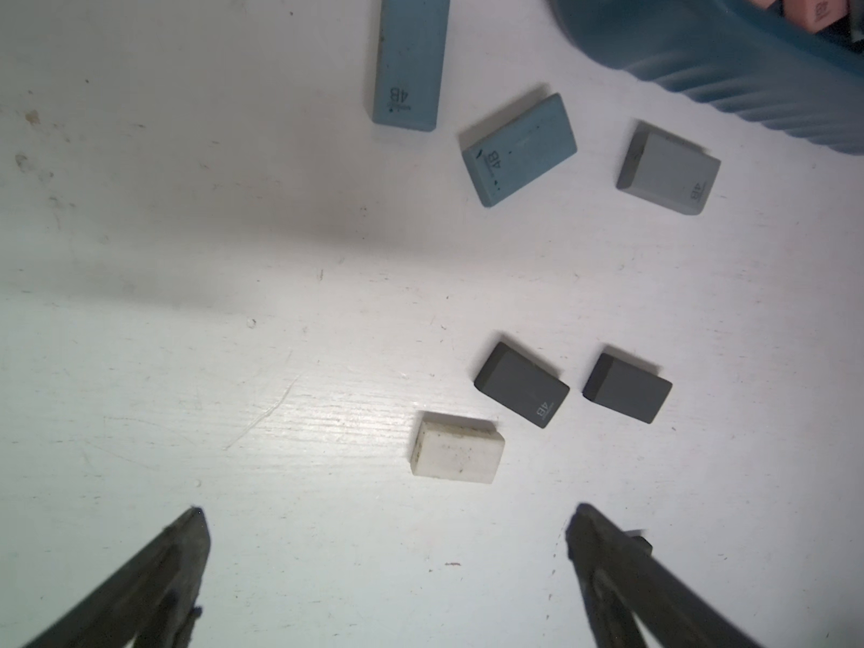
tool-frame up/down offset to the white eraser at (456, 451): 0.05 meters down.
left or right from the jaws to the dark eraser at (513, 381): Right.
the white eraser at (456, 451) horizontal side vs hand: Right.
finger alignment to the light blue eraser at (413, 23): 0.01 meters right, 0.12 meters up.
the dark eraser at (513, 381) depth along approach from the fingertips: 0.09 meters.
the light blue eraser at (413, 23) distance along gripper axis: 0.10 meters.
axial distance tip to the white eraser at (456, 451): 0.07 meters.
